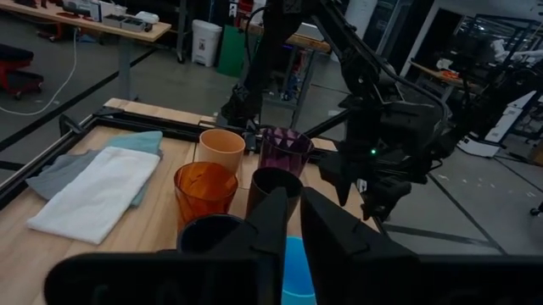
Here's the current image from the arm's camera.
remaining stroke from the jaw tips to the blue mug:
0.198 meters.
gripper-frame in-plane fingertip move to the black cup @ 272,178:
0.012 meters left; 0.125 meters down.
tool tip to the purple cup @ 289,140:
0.397 meters.
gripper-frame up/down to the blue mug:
0.231 meters down.
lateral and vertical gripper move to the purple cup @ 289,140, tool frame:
0.018 meters right; 0.091 meters down.
